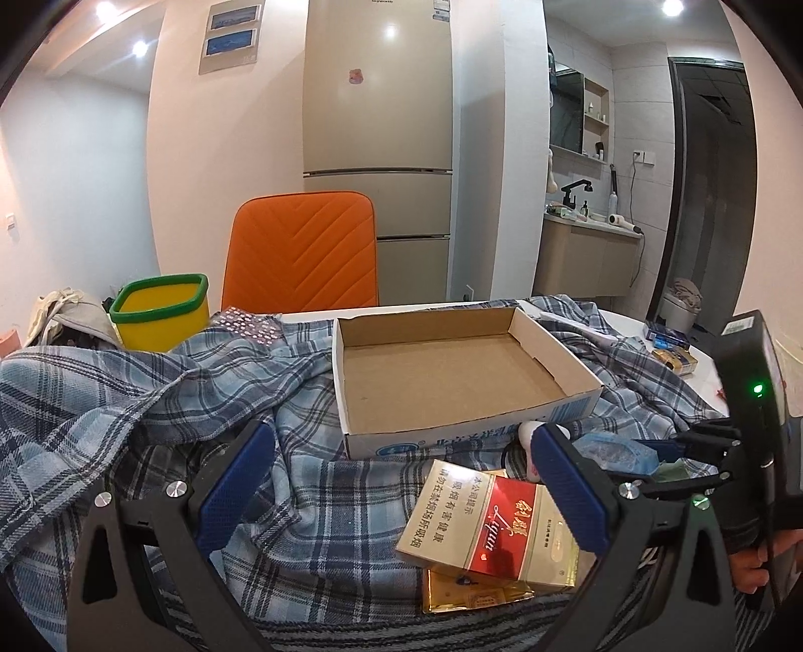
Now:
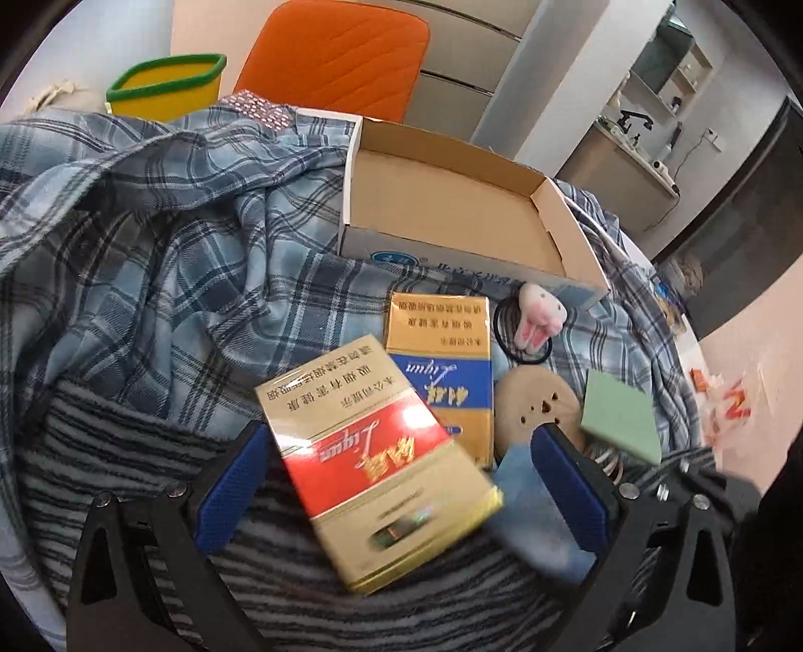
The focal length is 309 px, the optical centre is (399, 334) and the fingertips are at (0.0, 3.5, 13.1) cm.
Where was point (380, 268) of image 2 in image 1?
[387, 461]
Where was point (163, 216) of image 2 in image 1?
[189, 443]
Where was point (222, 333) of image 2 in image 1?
[264, 541]
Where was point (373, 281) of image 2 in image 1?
[385, 473]
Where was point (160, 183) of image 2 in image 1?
[181, 417]
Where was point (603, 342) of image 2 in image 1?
[615, 434]
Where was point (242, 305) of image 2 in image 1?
[276, 517]
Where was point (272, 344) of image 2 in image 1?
[309, 544]
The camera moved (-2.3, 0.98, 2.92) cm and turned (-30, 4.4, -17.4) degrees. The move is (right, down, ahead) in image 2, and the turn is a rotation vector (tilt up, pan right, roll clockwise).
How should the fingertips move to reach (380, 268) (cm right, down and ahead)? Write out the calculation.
Same point in image 1: (387, 461)
Lens distortion: too large to triangulate
Depth ≈ 19.0 cm
Right of the camera = (x - centre x) × depth / focal length = (380 - 399) × 19.0 / 309 = -1.2 cm
Down from the camera = (y - centre y) × depth / focal length = (268 - 334) × 19.0 / 309 = -4.1 cm
Offset = (right, down, depth) - fingertips = (-1.2, -4.1, 19.0) - (0.0, 3.5, 13.1) = (-1.2, -7.6, 5.9) cm
Would the fingertips close on that exact spot? no
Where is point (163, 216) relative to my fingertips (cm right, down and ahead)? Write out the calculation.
Same point in image 1: (189, 443)
Lens distortion: too large to triangulate
Depth ≈ 16.4 cm
Right of the camera ≈ -17.3 cm
Down from the camera ≈ -8.6 cm
Offset = (right, down, depth) - fingertips = (-17.3, -8.6, 16.4) - (0.0, 3.5, 13.1) = (-17.3, -12.1, 3.3) cm
Would the fingertips close on that exact spot? no
